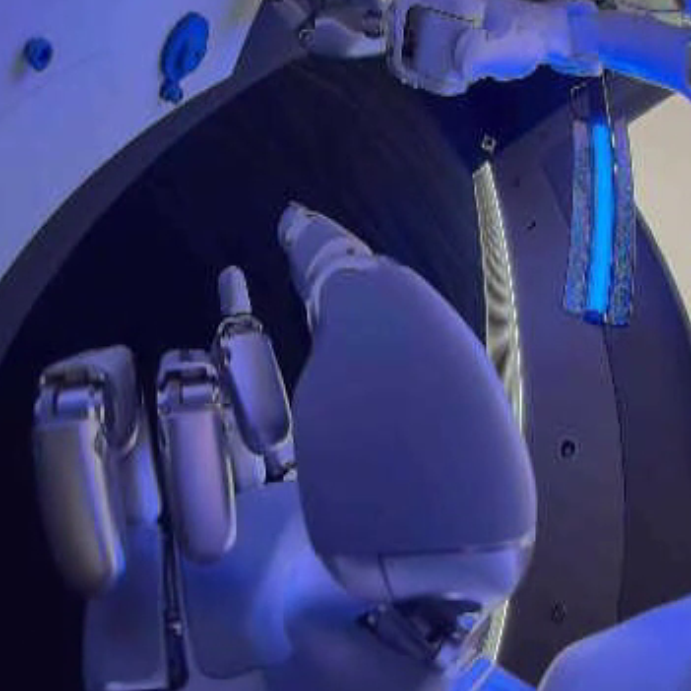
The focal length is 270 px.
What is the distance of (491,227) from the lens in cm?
230.6

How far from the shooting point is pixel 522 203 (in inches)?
81.41

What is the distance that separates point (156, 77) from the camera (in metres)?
0.158

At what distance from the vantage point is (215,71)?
251mm

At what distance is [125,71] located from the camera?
117mm

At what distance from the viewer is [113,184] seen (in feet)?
0.683

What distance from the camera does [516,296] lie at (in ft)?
6.118

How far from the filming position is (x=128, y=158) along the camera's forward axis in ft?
0.701
